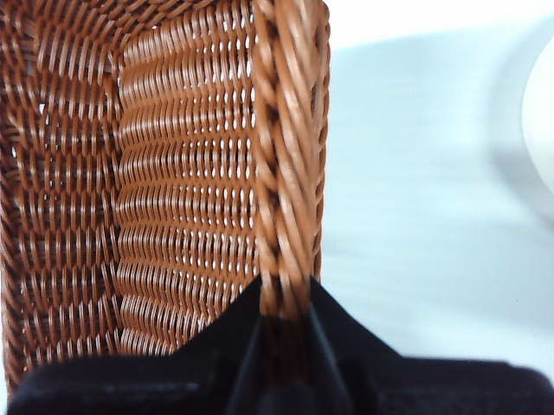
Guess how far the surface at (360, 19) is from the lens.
Maybe 38.5 centimeters.
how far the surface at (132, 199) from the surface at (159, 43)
Approximately 10.2 centimeters.
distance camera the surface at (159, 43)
Close to 24.6 centimeters.
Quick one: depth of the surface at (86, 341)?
26.9 centimeters, roughly.
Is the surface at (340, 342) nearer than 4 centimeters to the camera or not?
No.
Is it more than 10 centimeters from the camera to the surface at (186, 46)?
Yes.
